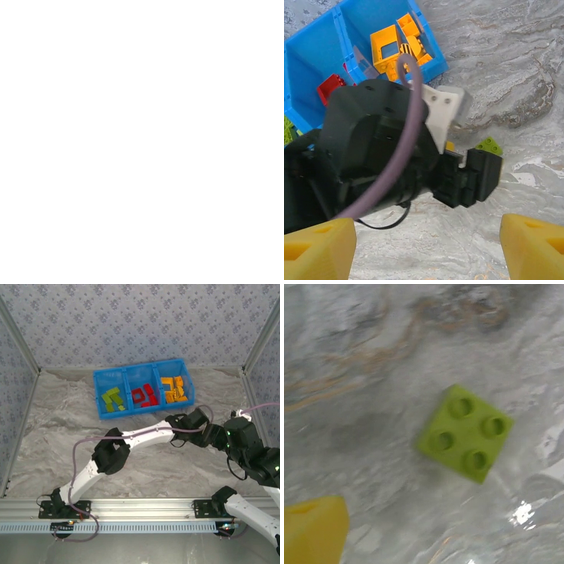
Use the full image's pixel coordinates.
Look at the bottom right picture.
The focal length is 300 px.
You point straight at the square lime four-stud lego at (465, 433) after moving 0.1 centimetres right and 0.6 centimetres up.
Projected onto the approach axis, the distance from the fingertips to the square lime four-stud lego at (465, 433) comes to 3.7 centimetres.
